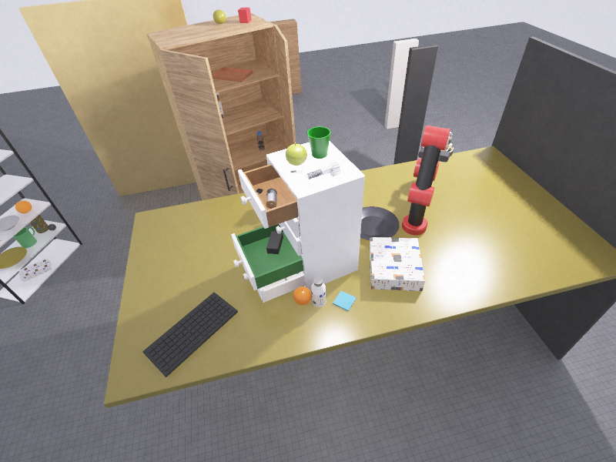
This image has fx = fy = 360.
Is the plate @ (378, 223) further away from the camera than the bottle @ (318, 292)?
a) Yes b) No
a
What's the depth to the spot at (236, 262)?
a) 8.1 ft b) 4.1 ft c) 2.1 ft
b
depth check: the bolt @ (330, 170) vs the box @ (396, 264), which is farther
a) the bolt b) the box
b
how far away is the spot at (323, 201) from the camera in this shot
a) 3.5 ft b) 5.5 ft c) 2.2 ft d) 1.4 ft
a
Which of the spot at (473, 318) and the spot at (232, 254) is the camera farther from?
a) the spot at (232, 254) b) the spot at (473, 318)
b
